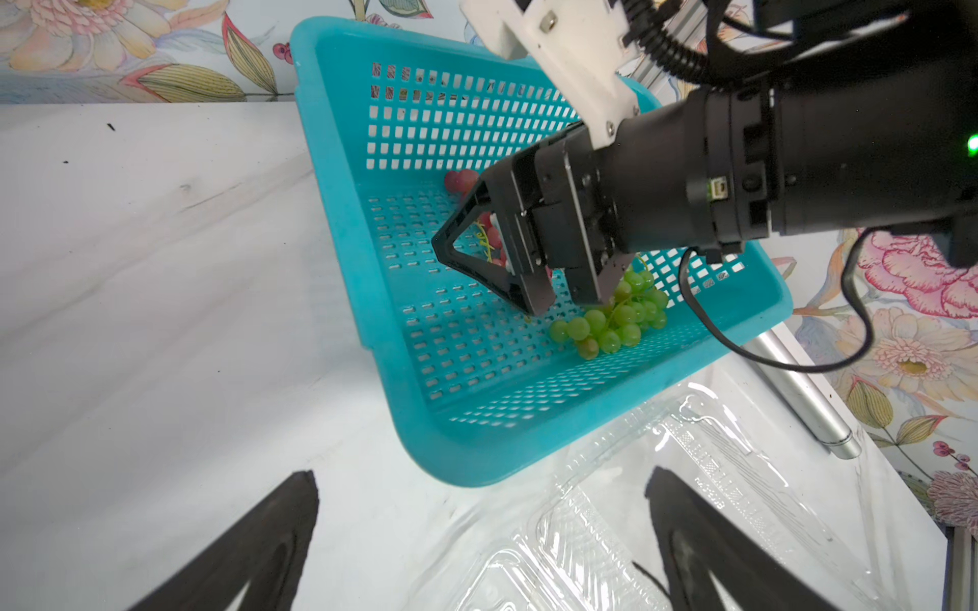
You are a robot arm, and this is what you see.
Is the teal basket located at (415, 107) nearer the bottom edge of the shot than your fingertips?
No.
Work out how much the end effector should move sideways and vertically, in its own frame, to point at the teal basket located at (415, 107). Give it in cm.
Left: 5.3 cm / up: 9.2 cm.
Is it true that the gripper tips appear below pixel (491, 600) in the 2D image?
No.
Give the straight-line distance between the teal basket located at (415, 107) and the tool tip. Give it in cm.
Approximately 26.0 cm.
